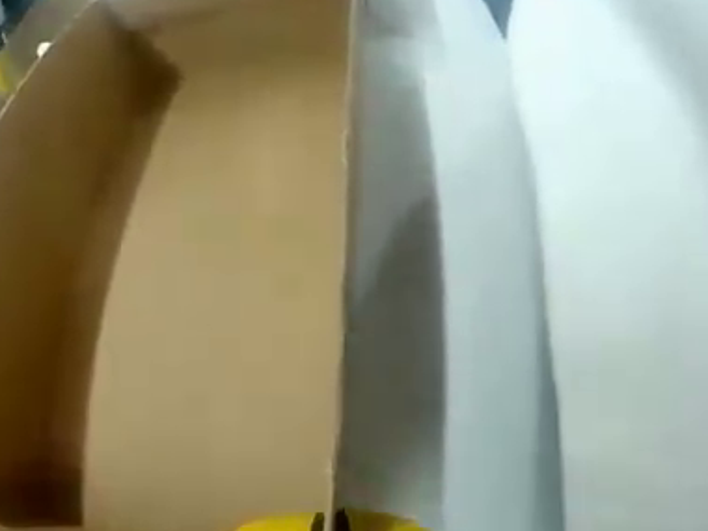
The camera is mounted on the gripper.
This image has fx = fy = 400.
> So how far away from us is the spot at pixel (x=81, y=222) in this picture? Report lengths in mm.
178
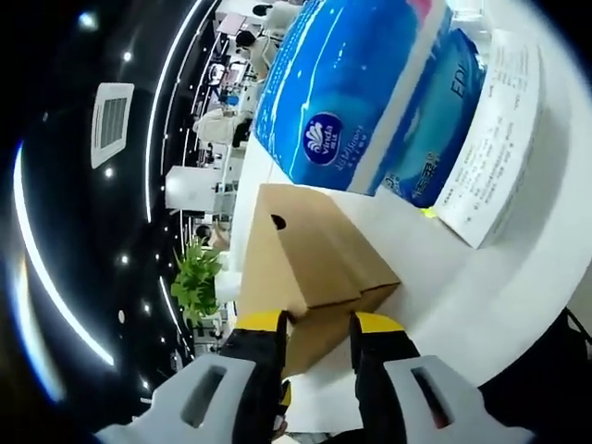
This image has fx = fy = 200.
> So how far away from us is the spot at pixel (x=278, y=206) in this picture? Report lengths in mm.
185
